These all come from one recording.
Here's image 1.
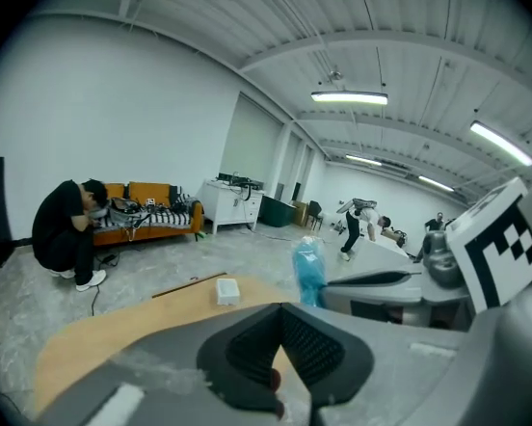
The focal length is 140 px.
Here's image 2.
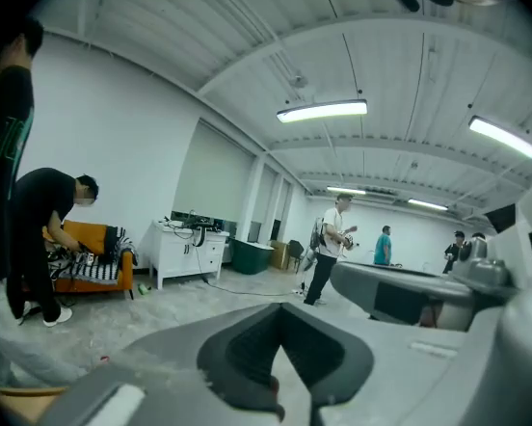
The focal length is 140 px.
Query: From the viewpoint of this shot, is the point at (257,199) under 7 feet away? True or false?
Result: False.
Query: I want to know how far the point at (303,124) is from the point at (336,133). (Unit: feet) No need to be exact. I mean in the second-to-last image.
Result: Around 3 feet.
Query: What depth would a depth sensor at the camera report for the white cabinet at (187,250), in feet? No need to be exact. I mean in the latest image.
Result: Around 6 feet.
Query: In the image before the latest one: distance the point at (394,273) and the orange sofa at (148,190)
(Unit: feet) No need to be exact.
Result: Around 7 feet.
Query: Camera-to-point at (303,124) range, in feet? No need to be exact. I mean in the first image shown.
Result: Around 11 feet.
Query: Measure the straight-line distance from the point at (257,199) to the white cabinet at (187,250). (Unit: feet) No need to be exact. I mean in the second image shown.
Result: Around 7 feet.
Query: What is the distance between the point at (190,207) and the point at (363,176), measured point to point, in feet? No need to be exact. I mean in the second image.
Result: Around 13 feet.
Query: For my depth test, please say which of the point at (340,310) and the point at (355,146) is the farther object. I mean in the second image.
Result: The point at (355,146).
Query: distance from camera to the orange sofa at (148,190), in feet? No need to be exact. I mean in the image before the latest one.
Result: Around 5 feet.
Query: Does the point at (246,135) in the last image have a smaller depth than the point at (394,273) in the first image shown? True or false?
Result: False.
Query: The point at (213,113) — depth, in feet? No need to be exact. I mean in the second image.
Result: Around 7 feet.
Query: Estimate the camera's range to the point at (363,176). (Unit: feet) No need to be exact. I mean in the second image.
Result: Around 11 feet.
